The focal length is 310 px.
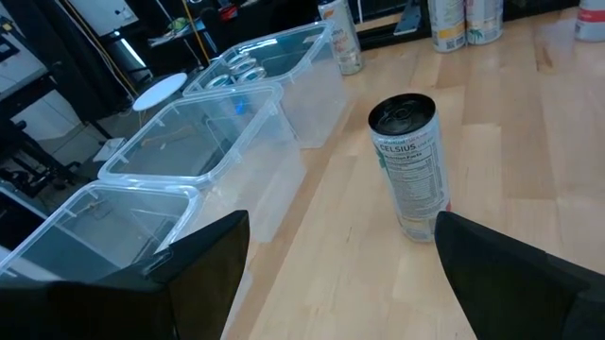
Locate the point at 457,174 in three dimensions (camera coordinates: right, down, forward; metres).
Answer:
(0.189, 0.001, 0.380)

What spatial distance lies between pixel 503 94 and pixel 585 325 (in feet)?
1.605

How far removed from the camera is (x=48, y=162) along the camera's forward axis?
3.013m

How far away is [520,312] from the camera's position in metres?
0.067

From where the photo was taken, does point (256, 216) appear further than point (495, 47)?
No

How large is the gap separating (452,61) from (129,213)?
0.597 metres

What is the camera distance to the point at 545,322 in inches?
2.39

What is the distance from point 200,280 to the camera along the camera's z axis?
7.2cm

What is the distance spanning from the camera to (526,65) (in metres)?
0.479

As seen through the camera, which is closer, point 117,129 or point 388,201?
point 388,201

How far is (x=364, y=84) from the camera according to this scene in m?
0.623

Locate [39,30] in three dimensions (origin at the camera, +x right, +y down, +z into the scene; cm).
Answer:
(-306.0, -164.6, 349.0)

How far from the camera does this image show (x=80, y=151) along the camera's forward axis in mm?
3514

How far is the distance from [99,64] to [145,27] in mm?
769

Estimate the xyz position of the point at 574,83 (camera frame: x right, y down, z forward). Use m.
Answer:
(0.367, -0.123, 0.414)

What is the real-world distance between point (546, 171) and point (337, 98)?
0.338m

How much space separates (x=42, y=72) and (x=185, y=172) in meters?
4.261

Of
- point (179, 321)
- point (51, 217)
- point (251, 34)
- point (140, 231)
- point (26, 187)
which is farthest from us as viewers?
point (26, 187)

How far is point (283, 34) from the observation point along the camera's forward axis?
566 millimetres

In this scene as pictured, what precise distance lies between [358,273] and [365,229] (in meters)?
0.056

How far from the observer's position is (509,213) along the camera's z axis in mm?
320

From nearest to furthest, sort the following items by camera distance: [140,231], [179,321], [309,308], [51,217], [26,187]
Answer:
[179,321] → [309,308] → [51,217] → [140,231] → [26,187]

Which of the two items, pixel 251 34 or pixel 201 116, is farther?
pixel 251 34
